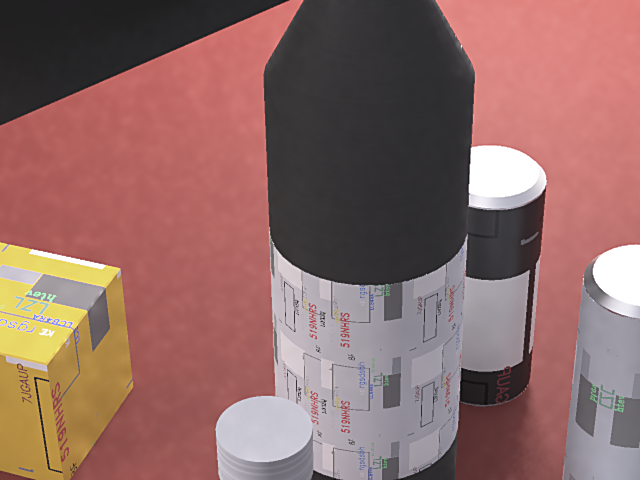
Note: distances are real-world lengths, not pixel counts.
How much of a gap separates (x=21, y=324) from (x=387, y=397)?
18.8 centimetres

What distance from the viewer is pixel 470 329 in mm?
814

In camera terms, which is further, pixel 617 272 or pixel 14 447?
pixel 14 447

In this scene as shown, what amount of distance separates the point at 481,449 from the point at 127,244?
26.8 cm

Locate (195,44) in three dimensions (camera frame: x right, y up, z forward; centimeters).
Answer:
(-9.0, 14.2, 116.8)

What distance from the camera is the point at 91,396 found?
81.3 cm

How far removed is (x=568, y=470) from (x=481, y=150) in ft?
0.534

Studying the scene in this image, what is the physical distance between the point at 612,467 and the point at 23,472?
29.1 cm

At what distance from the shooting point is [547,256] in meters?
0.955

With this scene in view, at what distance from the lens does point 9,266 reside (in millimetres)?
818

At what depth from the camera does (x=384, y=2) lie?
628mm

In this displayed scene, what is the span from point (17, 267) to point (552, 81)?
0.453 metres

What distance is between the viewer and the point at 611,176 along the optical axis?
1.022 metres

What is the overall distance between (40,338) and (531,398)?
0.858 ft

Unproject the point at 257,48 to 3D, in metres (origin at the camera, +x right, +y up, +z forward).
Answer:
(-0.045, 0.138, 1.162)

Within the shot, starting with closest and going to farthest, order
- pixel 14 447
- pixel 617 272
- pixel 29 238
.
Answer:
pixel 617 272 → pixel 14 447 → pixel 29 238

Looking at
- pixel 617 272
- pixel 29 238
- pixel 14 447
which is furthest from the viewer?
pixel 29 238

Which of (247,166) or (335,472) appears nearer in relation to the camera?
(335,472)

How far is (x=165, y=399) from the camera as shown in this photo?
0.856m

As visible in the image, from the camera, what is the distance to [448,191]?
66.9 cm

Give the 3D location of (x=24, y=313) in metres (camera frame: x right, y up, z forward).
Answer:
(-0.144, -0.036, 0.787)

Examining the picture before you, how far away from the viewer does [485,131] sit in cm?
106.8
